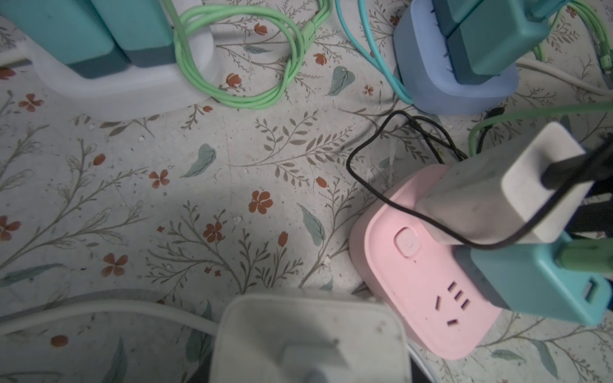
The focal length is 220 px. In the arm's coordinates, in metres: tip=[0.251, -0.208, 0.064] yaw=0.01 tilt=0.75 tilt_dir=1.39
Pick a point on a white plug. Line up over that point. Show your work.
White plug: at (491, 199)
Going straight down, the gripper lands at: (290, 293)
Gap right in the picture ≈ 0.074 m
Gap up in the picture ≈ 0.045 m
Picture right, in the arm's axes = (cos(yaw), sin(yaw)) = (cos(0.01), sin(0.01)) = (1.000, 0.010)
Picture up, in the arm's axes = (-sin(yaw), cos(yaw)) = (-0.010, 1.000)
Move = gap right × picture right + gap up × picture up = 0.074 × (1.000, 0.010) + 0.045 × (-0.010, 1.000) = (0.074, 0.046) m
Goal = tip + move = (0.251, -0.208) + (0.074, 0.046) = (0.325, -0.162) m
Distance to move = √(0.074² + 0.046²) = 0.087 m
Lined up before the move (within 0.02 m)? 0.087 ≥ 0.02, so no
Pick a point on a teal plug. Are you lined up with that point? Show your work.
Teal plug: at (537, 285)
Going straight down, the gripper lands at: (290, 293)
Gap right in the picture ≈ 0.112 m
Gap up in the picture ≈ 0.011 m
Picture right, in the arm's axes = (cos(yaw), sin(yaw)) = (cos(0.01), sin(0.01)) = (1.000, 0.010)
Picture up, in the arm's axes = (-sin(yaw), cos(yaw)) = (-0.010, 1.000)
Move = gap right × picture right + gap up × picture up = 0.112 × (1.000, 0.010) + 0.011 × (-0.010, 1.000) = (0.112, 0.012) m
Goal = tip + move = (0.251, -0.208) + (0.112, 0.012) = (0.363, -0.196) m
Distance to move = √(0.112² + 0.012²) = 0.113 m
Lined up (within 0.02 m)? 0.113 ≥ 0.02, so no
